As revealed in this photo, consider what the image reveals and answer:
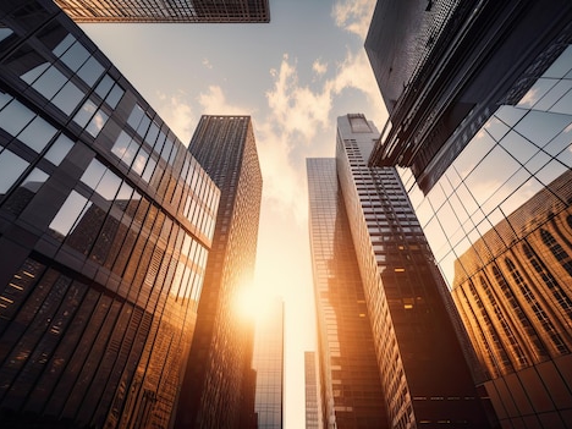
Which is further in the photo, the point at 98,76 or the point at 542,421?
the point at 98,76

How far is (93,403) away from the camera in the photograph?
51.3 feet

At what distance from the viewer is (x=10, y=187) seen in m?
13.3

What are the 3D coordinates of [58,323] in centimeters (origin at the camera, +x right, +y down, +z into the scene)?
(-1198, 572, 1443)

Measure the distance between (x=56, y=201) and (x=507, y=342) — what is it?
26.5 m

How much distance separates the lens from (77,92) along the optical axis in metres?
17.8

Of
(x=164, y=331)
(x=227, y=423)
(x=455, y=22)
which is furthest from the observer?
(x=227, y=423)

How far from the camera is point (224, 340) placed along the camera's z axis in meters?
70.1

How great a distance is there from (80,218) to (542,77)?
84.3 feet

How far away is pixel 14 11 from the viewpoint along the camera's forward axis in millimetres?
15200

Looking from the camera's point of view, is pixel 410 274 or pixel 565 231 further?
pixel 410 274

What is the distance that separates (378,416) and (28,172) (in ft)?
269

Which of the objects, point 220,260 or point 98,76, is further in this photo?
point 220,260

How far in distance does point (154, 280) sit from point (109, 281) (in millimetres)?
4510

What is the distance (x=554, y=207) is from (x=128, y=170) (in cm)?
2588

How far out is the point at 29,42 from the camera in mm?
15591

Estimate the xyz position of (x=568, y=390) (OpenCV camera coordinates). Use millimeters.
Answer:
(12597, 7843, 11923)

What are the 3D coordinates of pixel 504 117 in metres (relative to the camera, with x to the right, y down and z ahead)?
(12.12, -5.36, 14.93)

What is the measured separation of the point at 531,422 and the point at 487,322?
499 cm

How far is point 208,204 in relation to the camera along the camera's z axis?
1355 inches

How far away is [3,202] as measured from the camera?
42.2 ft

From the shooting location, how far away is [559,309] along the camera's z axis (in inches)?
502

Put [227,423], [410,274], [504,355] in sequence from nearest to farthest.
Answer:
[504,355], [410,274], [227,423]
